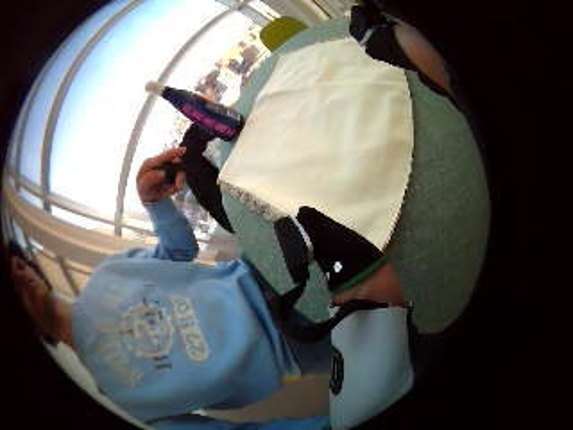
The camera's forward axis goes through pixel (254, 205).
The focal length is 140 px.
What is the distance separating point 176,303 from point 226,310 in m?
0.10

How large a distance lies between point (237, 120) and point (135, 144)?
1165 mm

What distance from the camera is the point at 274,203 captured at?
20.4 centimetres

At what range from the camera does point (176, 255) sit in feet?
1.26

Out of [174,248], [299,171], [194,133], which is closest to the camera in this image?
[299,171]

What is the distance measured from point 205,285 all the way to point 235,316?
100 mm

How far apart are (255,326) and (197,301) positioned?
0.396 ft

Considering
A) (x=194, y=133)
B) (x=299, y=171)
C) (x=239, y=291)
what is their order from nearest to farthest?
(x=299, y=171), (x=239, y=291), (x=194, y=133)

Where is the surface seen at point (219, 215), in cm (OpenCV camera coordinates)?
(-18.5, 5.4, 72.5)

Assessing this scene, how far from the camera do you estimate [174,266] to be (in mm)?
310

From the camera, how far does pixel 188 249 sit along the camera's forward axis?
401 mm

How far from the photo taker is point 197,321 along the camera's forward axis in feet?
0.62

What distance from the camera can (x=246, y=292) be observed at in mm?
261

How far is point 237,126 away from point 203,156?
0.38 m

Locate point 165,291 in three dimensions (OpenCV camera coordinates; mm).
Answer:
(-188, 183, 232)

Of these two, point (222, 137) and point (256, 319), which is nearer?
point (256, 319)

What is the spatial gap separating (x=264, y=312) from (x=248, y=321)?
3.5cm

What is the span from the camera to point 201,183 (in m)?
0.71

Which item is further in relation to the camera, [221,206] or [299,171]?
[221,206]

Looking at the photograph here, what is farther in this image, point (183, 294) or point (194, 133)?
point (194, 133)

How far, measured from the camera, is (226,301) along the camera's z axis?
240mm

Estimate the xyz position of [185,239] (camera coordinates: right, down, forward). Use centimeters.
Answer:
(-20.6, 10.1, 38.3)

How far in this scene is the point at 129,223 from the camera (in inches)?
46.38
